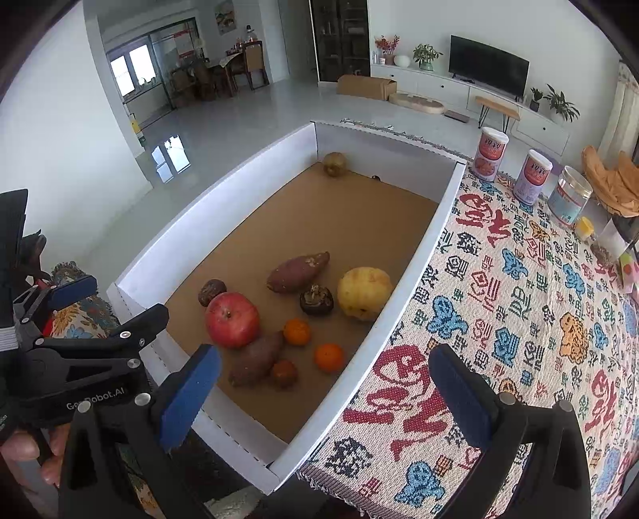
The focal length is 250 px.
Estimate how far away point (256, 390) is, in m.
0.254
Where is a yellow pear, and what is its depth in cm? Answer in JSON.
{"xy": [365, 292], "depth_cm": 24.6}
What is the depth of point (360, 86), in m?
2.112
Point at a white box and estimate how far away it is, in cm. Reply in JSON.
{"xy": [403, 304], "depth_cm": 20.1}
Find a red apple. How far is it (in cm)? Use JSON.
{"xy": [231, 319], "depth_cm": 24.9}
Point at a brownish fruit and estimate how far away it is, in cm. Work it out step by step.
Pixel: (334, 163)
Endpoints: (322, 164), (347, 164)
Apparent span = 347 − 322 = 25 px
Real span ≈ 4.6 cm
Distance from the camera = focal length × real span ÷ apparent span = 250 × 4.6 ÷ 25 = 46.0 cm
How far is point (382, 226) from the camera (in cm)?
37.5
